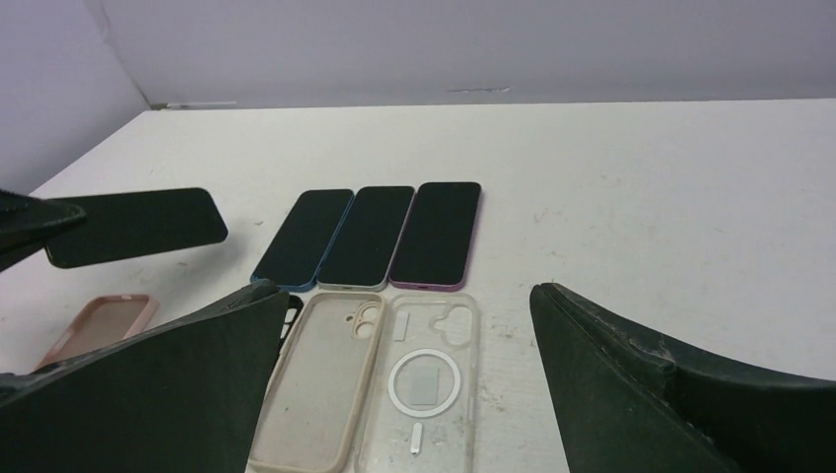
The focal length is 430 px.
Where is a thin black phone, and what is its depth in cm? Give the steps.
Position in the image: (434, 248)
Edges: (404, 228), (470, 241)
Span in pixels = √((470 - 404)² + (241 - 228)²) = 67 px
Actual span ≈ 6.9 cm
Depth = focal length × actual span / span in pixels = 430 × 6.9 / 67 = 44.3 cm
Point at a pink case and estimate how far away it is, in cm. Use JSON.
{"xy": [114, 315], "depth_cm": 42.8}
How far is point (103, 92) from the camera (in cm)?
79.2
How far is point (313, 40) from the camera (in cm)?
67.3
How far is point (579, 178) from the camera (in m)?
0.46
